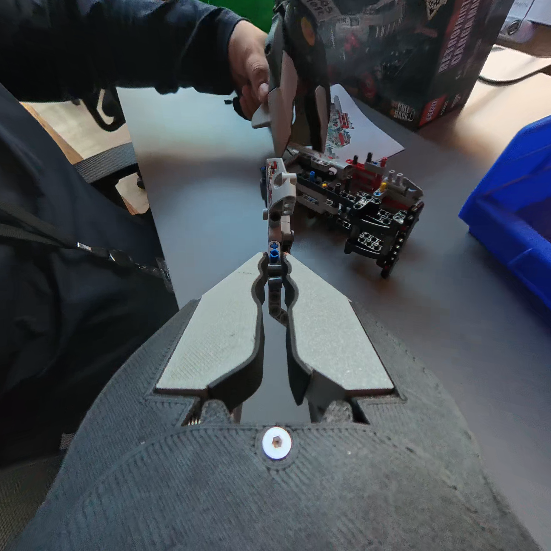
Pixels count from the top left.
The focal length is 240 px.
Does the surface at (82, 299) sit beyond the 48cm mark from the camera? Reply YES or NO.
NO

Find the real distance, not the image one, between the surface at (67, 23) and the dark lego box at pixel (408, 53). Round it.
42cm

Let me know the depth of the slim grey lego sub-assembly at pixel (279, 205). Round it.
14cm

how far between the vehicle at pixel (355, 202) and the slim grey lego sub-assembly at pixel (279, 205)
Round it.
10cm

If I'm looking through this camera, how far away is the surface at (190, 55)? Round it.
31cm

